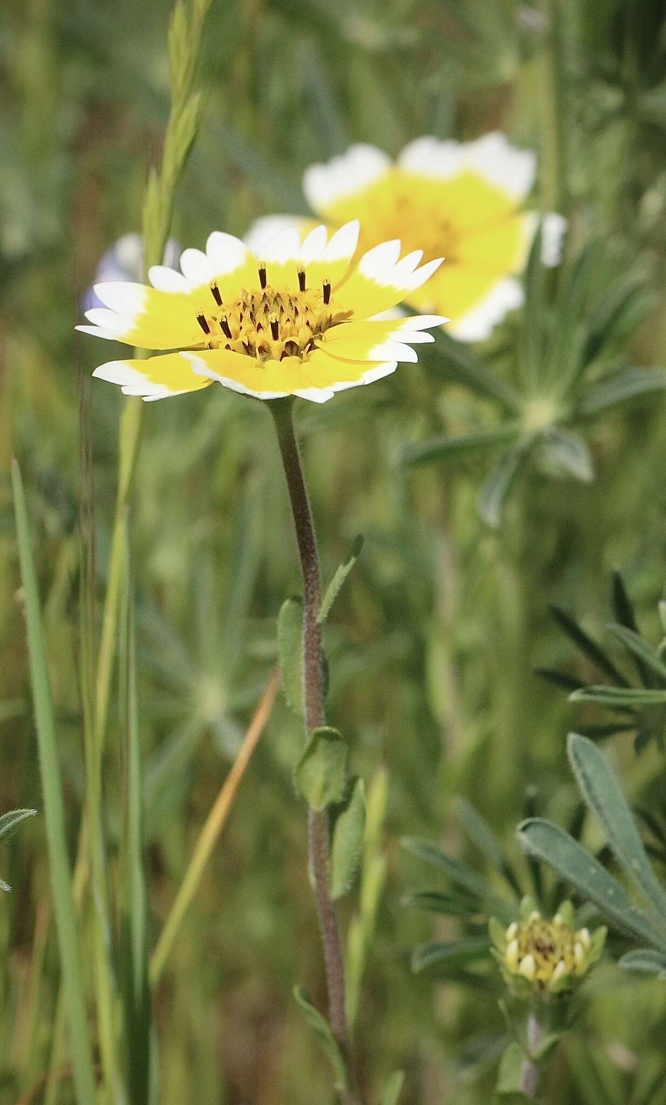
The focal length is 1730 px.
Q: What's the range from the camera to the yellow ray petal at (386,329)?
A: 16.1cm.
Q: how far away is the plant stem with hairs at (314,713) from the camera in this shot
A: Around 16.1cm.
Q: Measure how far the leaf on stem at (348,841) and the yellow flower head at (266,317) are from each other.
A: Approximately 5.1cm.
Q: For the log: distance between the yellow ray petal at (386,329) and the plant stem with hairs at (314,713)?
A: ~3.6cm
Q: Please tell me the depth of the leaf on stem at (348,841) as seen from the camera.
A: 16.6cm or so.
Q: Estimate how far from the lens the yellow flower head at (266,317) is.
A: The camera is 16.6cm from the yellow flower head at (266,317).
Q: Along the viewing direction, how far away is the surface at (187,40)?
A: 16.8cm from the camera.
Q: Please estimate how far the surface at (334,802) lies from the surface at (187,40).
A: Just about 7.5cm.
